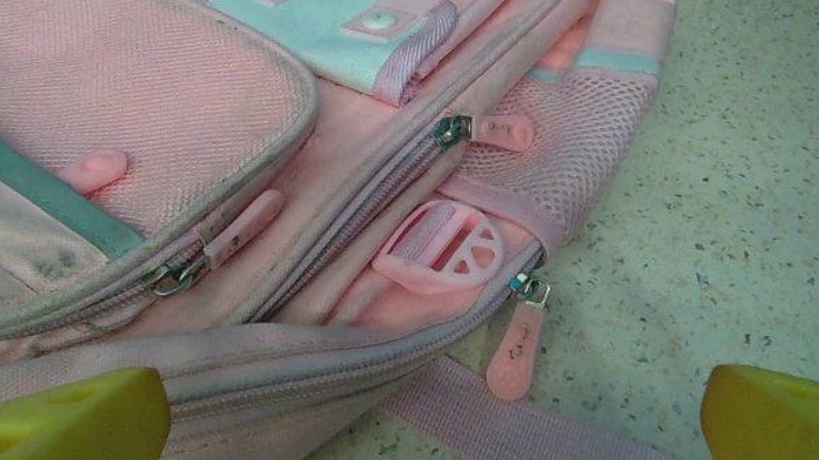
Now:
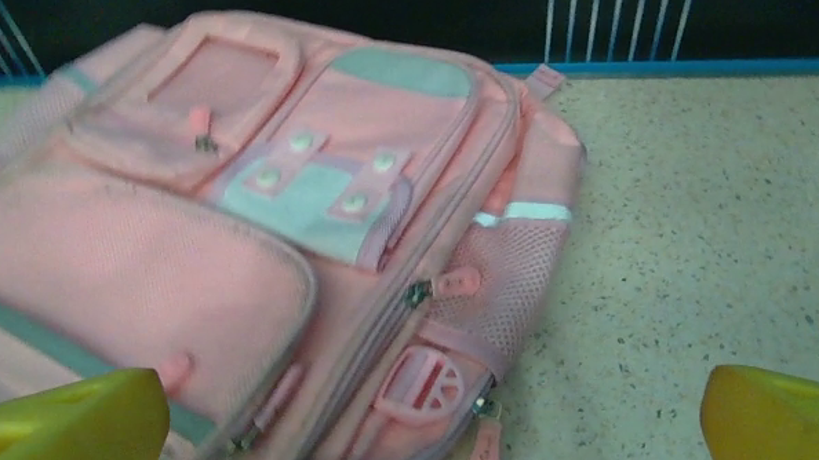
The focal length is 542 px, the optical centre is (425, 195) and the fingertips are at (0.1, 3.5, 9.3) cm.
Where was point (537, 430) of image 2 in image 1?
[583, 335]
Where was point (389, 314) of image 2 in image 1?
[410, 150]
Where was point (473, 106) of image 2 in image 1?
out of view
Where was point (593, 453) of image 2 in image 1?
[657, 374]
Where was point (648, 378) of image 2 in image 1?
[734, 294]
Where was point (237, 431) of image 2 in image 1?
[176, 255]
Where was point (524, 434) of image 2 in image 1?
[566, 338]
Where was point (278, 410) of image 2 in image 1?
[239, 242]
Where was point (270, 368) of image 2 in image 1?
[237, 182]
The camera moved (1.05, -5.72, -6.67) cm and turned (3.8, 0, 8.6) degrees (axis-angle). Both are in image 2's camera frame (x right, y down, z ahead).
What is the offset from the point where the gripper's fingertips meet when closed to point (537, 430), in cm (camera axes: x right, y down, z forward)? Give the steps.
Match in image 1: (583, 335)
Lens distortion: small
Without the rotation = (583, 335) rotated by (-3.8, 0, -8.6) degrees = (608, 348)
Disparity in y = 348 − 430 = -82 px
Pixels from centre = 348 − 195 = 153 px
Depth = (focal length × move down − pixels from centre × move ahead) ÷ disparity = (542 × (-5.72) − 153 × (-6.67)) ÷ (-82) = (-3100.24 − (-1020.51)) ÷ (-82) = -2079.73 ÷ (-82) = 25.4 cm
Right of the camera = (x − centre x) × depth ÷ focal length = (537 − 425) × 25.4 ÷ 542 = 5.2 cm
Down from the camera = (y − centre y) × depth ÷ focal length = (430 − 195) × 25.4 ÷ 542 = 11.0 cm
Offset = (right, down, depth) − fingertips = (5.2, 11.0, 25.4) − (0.1, 3.5, 9.3) = (5.1, 7.5, 16.1) cm
If I closed now, would that point be between the fingertips? no
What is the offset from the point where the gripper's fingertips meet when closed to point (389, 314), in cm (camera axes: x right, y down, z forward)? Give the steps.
Match in image 1: (410, 150)
Lens distortion: small
Without the rotation = (410, 150) rotated by (-3.8, 0, -8.6) degrees = (406, 189)
Disparity in y = 189 − 314 = -125 px
Pixels from centre = 189 − 195 = -6 px
Depth = (focal length × move down − pixels from centre × move ahead) ÷ disparity = (542 × (-5.72) − (-6) × (-6.67)) ÷ (-125) = (-3100.24 − 40.02) ÷ (-125) = -3140.26 ÷ (-125) = 25.1 cm
Right of the camera = (x − centre x) × depth ÷ focal length = (389 − 425) × 25.1 ÷ 542 = -1.7 cm
Down from the camera = (y − centre y) × depth ÷ focal length = (314 − 195) × 25.1 ÷ 542 = 5.5 cm
Offset = (right, down, depth) − fingertips = (-1.7, 5.5, 25.1) − (0.1, 3.5, 9.3) = (-1.8, 2.0, 15.8) cm
If I closed now, would that point be between the fingertips? no
